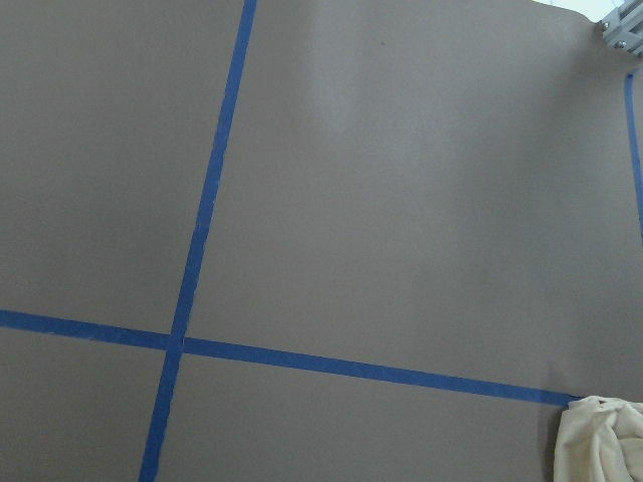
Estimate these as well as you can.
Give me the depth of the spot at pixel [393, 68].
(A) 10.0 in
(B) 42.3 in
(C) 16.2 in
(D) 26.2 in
C
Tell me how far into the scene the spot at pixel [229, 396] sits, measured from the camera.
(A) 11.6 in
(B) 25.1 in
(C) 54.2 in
A
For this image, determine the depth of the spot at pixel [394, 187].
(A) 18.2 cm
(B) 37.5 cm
B
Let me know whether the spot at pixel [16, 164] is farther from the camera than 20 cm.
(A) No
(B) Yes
B
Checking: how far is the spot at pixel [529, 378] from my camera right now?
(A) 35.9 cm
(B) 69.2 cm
A
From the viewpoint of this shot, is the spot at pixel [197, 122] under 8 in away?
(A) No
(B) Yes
A
